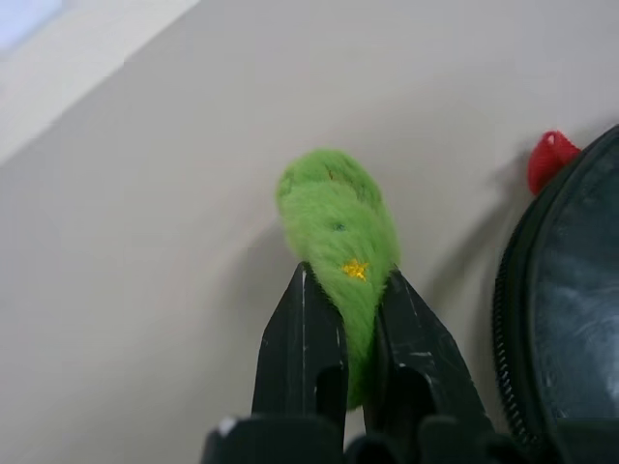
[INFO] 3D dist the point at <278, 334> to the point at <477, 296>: 90 millimetres
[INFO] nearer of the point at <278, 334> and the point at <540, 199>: The point at <278, 334>
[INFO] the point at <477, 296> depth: 132 millimetres
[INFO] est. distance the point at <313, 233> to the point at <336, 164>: 33 millimetres
